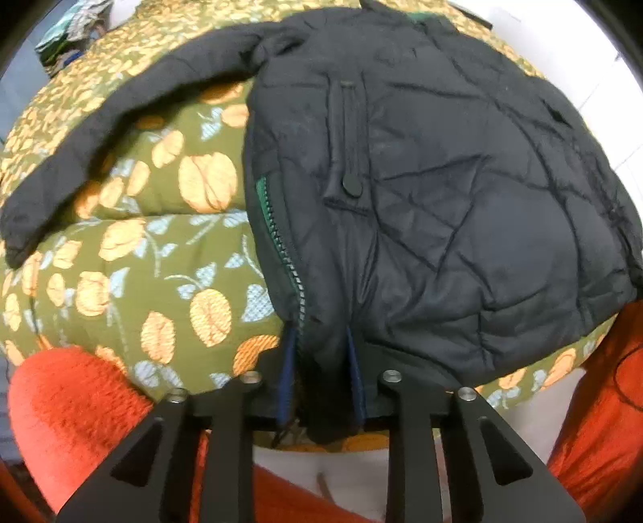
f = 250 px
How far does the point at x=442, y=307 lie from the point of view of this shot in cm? 9.4 centimeters
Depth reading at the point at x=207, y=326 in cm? 11.6 centimeters
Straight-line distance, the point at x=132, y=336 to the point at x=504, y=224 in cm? 21.4 centimeters
